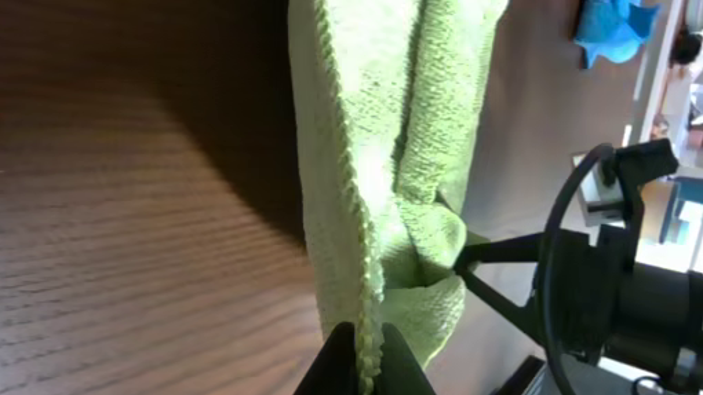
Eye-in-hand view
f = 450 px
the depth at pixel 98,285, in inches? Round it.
Around 5in.
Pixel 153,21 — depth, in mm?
Around 120mm.
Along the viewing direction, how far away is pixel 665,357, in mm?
Around 215mm.
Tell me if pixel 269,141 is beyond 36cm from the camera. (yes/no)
No.
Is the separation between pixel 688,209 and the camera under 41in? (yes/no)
No.
